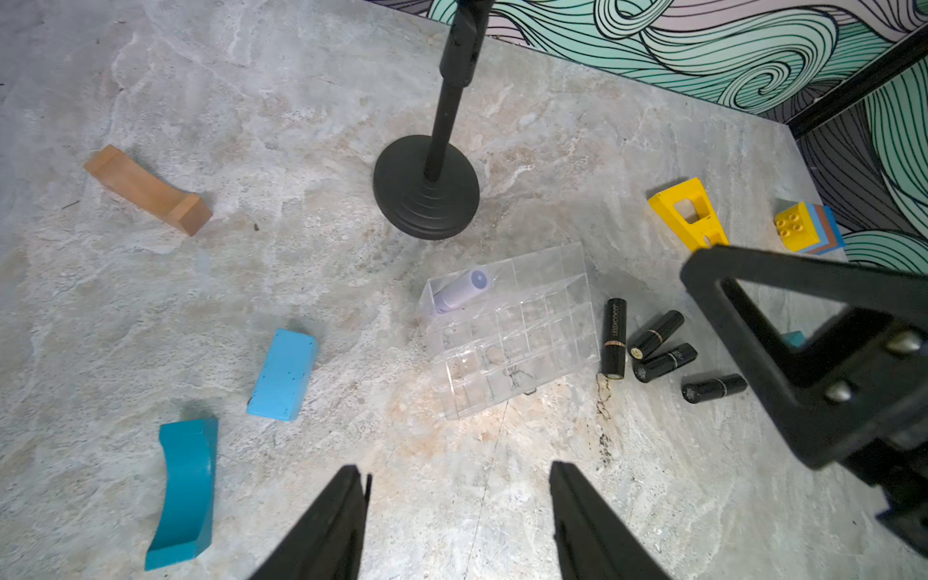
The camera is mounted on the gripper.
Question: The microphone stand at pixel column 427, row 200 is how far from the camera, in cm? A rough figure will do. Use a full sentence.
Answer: From the viewpoint of this photo, the microphone stand at pixel column 427, row 200 is 32 cm away.

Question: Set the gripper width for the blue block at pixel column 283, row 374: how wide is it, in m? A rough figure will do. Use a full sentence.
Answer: Width-wise, the blue block at pixel column 283, row 374 comes in at 0.03 m.

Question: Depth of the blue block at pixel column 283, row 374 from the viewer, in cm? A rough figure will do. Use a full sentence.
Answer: The camera is separated from the blue block at pixel column 283, row 374 by 23 cm.

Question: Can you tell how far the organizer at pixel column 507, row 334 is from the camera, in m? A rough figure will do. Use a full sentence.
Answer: The range from the camera to the organizer at pixel column 507, row 334 is 0.32 m.

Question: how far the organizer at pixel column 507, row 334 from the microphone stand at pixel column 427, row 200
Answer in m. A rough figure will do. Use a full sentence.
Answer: Taking depth into account, the organizer at pixel column 507, row 334 and the microphone stand at pixel column 427, row 200 are 0.15 m apart.

